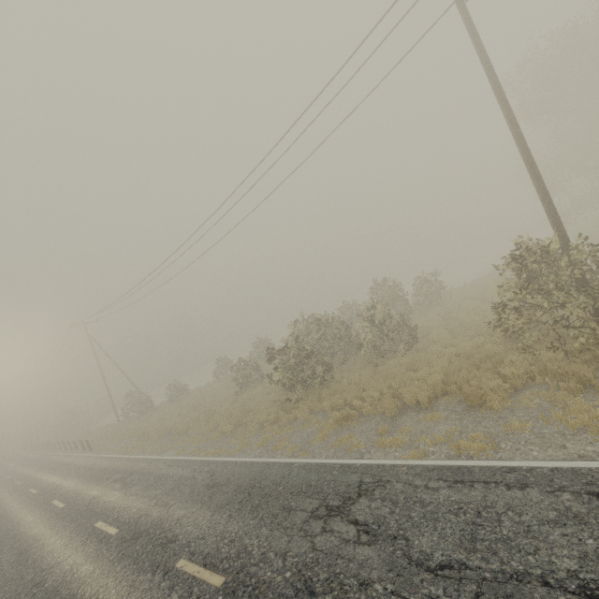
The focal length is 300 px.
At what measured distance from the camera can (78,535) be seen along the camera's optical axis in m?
10.2

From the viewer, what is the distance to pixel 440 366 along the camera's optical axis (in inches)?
453

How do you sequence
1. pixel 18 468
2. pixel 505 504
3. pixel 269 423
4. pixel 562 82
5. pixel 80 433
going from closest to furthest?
pixel 505 504 → pixel 269 423 → pixel 562 82 → pixel 18 468 → pixel 80 433

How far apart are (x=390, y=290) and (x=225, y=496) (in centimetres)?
1752

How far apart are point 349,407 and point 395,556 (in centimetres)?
701

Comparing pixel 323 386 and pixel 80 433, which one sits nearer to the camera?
pixel 323 386

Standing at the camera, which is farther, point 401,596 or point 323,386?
point 323,386

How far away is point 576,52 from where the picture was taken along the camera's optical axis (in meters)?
22.6

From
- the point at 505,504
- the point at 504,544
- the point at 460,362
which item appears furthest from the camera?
the point at 460,362

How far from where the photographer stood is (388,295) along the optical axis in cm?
2295

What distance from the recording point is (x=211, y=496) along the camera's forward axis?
29.7 ft

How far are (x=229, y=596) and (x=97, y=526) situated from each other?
7888 millimetres

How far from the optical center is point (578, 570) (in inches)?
143

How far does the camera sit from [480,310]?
16062 millimetres

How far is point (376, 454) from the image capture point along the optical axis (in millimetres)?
7969

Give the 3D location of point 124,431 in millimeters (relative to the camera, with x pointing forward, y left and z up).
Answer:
(25969, 15216, -11483)

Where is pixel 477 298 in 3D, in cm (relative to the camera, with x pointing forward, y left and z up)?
(1866, -1111, 9)

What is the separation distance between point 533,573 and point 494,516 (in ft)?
3.20

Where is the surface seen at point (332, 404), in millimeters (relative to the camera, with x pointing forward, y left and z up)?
(12000, -1331, -4219)

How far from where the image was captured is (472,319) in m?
14.8
